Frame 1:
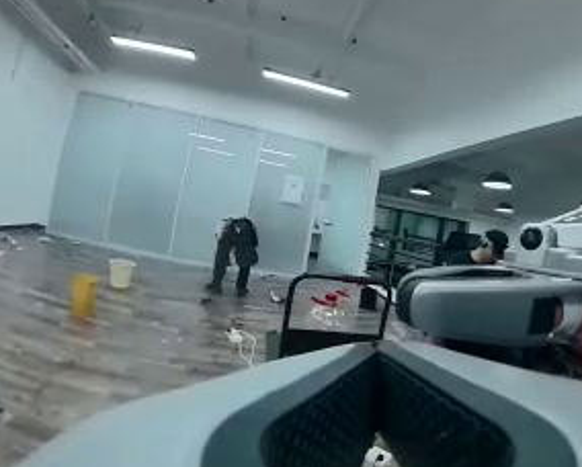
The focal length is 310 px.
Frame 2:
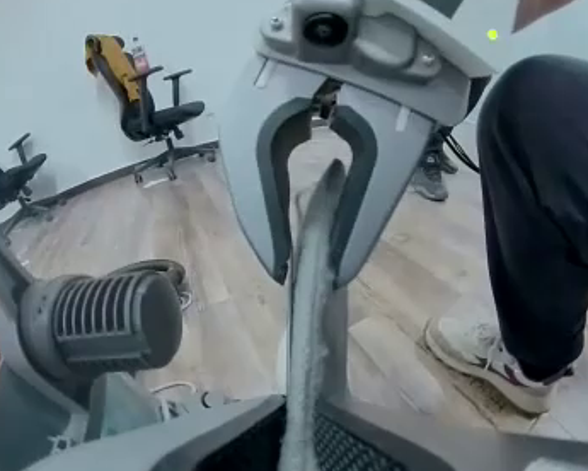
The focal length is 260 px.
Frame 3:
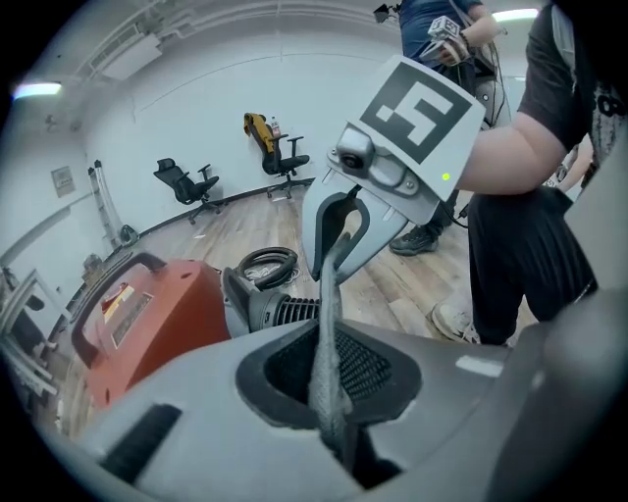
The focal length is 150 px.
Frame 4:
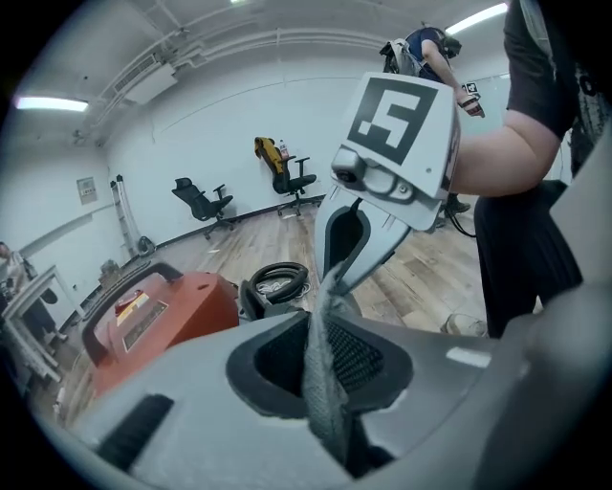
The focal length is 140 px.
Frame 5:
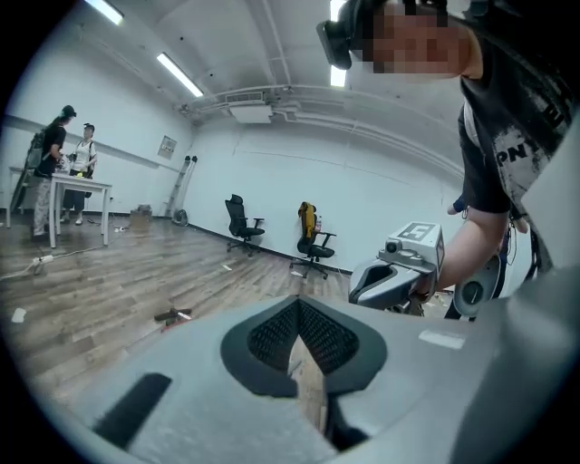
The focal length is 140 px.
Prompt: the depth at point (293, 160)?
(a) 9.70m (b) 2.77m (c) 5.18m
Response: b

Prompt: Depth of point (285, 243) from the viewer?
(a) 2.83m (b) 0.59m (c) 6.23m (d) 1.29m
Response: a

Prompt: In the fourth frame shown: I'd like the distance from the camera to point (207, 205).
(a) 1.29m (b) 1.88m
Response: b

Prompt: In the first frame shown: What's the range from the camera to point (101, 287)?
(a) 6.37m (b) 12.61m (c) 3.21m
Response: c

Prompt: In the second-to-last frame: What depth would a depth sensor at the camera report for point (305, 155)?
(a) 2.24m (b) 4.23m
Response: a

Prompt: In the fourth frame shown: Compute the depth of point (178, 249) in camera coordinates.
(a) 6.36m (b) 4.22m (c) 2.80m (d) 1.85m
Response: d

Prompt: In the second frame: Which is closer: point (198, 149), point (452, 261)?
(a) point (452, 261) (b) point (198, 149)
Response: a

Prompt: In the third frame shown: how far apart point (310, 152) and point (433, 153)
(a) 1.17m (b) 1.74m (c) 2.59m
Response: c

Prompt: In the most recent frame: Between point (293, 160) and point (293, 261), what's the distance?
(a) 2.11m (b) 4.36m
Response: a

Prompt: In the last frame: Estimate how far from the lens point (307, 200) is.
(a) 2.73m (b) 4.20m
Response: a

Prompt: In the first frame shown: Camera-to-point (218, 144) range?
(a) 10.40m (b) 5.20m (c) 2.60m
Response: b

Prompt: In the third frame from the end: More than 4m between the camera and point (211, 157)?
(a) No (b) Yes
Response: a

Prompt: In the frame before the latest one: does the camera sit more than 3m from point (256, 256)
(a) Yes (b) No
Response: b

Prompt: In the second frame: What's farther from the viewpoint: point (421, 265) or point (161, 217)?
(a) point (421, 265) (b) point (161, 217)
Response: b

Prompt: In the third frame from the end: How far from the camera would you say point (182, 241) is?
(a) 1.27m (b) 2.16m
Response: a

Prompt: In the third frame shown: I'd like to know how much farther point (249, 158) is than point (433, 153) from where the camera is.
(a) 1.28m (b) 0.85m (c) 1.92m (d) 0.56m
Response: c

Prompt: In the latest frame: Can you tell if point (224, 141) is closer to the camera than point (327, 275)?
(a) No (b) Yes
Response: a

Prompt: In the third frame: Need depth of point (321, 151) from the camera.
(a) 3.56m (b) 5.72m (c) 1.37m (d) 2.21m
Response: d

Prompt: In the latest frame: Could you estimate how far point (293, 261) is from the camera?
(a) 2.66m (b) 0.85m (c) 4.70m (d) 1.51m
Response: a

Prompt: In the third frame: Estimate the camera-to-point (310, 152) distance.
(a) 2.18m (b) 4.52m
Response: a

